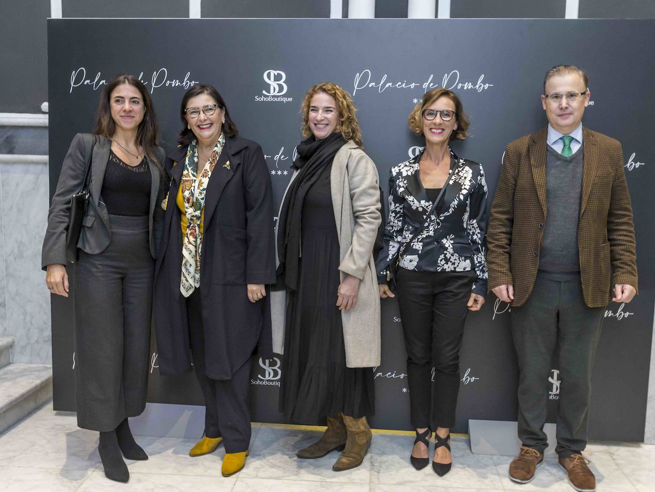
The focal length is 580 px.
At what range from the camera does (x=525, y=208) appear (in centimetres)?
258

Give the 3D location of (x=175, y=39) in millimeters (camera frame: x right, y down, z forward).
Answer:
(-784, -1066, 3026)

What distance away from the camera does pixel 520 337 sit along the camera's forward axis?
271 centimetres

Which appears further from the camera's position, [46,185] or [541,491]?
[46,185]

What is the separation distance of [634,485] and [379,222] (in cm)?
169

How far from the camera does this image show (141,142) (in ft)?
8.75

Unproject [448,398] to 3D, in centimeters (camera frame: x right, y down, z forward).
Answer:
(57, 72, 274)

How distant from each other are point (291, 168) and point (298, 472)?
59.1 inches

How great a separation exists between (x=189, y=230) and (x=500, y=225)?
142cm

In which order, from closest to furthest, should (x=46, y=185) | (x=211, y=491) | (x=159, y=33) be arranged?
(x=211, y=491) → (x=159, y=33) → (x=46, y=185)

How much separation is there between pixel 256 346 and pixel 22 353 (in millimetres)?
2003

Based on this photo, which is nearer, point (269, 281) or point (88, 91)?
point (269, 281)

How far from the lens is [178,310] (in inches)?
106

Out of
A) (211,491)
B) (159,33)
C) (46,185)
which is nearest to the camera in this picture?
(211,491)

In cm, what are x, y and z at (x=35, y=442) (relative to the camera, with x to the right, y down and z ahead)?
(-151, 101, 303)

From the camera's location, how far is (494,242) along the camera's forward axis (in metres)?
2.68

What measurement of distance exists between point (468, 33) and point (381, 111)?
57cm

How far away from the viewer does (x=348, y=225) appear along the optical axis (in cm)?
259

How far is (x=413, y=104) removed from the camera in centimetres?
295

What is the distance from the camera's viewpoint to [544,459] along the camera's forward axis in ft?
9.44

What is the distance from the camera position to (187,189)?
260 centimetres

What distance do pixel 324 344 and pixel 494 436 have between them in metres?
1.07

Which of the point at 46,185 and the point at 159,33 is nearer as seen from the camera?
the point at 159,33
